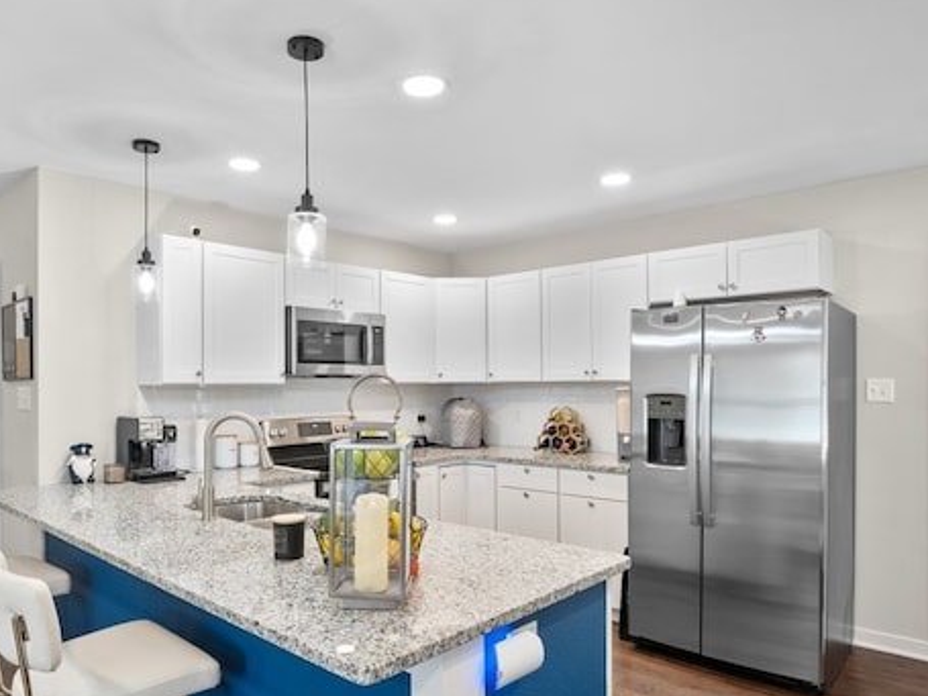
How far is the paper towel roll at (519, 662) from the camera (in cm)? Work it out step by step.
Endpoints: (537, 631), (496, 690)
Physical size ≈ 15.6 cm
Size in pixels = sqrt((537 - 496)^2 + (690 - 631)^2) = 72 px
Focal length ≈ 710 px
Distance = focal length * physical size / size in pixels = 710 * 15.6 / 72 = 153.8 cm
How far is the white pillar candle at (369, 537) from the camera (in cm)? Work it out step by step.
Endpoints: (372, 492), (371, 593)
Physical size ≈ 21.3 cm
Size in pixels = sqrt((372 - 371)^2 + (593 - 492)^2) = 101 px
Distance = focal length * physical size / size in pixels = 710 * 21.3 / 101 = 149.7 cm
